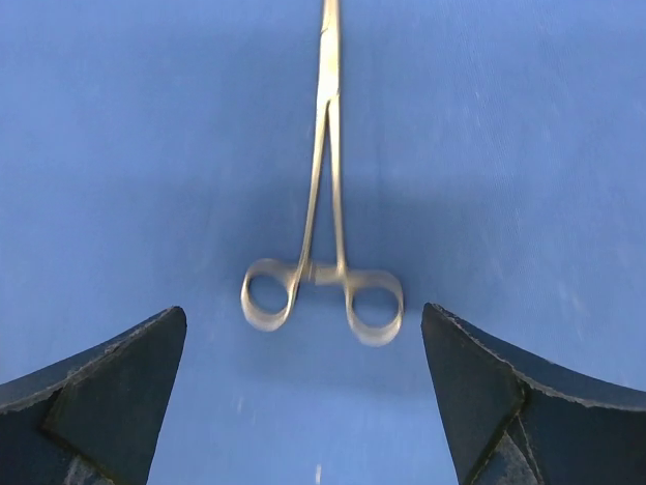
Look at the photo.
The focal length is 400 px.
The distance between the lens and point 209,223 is 0.176 meters.
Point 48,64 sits 0.167 meters from the camera.
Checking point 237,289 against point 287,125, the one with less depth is point 287,125.
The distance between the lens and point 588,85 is 0.135 meters.
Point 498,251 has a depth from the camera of 0.157 meters.
